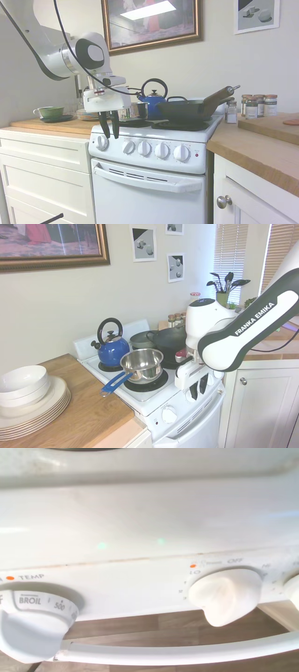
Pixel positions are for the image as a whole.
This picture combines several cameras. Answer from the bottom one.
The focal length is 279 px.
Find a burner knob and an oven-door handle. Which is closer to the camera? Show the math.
Burner knob: pixel (224, 595), depth ~ 17.6 cm
Oven-door handle: pixel (187, 651), depth ~ 28.1 cm
Compare the depths: 17.6 < 28.1
Answer: burner knob
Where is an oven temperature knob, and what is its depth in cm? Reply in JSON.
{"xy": [32, 625], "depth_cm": 16.7}
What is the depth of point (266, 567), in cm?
18.7
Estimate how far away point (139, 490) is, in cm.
13.8
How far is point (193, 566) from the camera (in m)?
0.17
